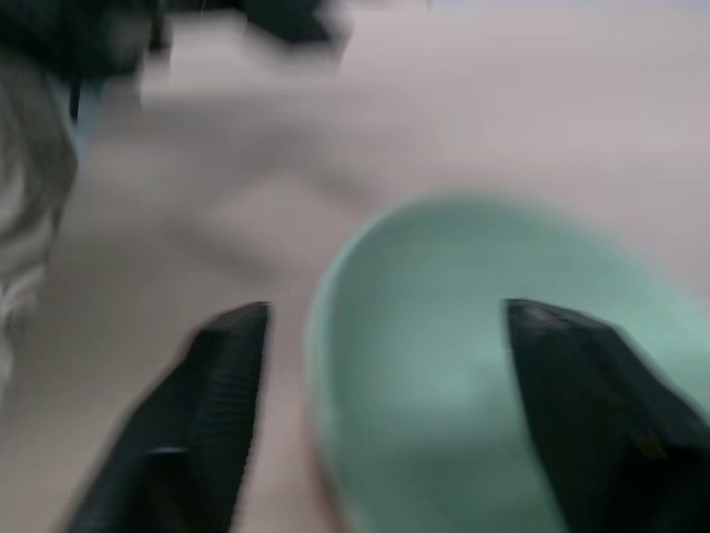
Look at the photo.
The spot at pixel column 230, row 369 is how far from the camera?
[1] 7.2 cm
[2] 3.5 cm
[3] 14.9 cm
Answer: 1
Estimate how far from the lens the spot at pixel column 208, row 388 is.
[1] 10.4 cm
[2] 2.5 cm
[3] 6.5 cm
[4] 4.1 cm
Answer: 3
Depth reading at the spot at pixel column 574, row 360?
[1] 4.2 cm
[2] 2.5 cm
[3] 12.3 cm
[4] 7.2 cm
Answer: 4
